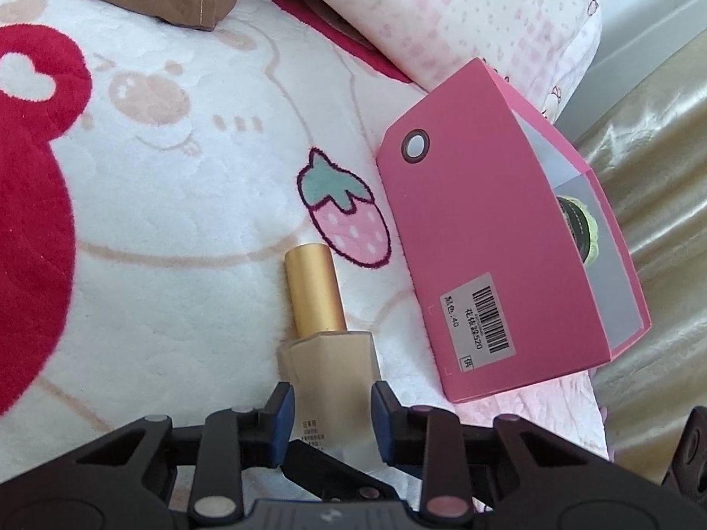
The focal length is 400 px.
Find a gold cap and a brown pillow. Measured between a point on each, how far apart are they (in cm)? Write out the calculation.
Gold cap: pixel (312, 275), depth ≈ 17.5 cm
Brown pillow: pixel (197, 0), depth ≈ 19.3 cm
Difference across the image ≈ 20.1 cm
Depth difference = 19.3 - 17.5 = 1.8 cm
Distance = √(difference across the image² + depth difference²) = √(20.1² + 1.8²) = 20.2 cm
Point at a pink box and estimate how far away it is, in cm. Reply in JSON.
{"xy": [526, 285], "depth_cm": 19.3}
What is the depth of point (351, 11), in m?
0.276
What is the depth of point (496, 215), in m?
0.207
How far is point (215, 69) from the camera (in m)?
0.211
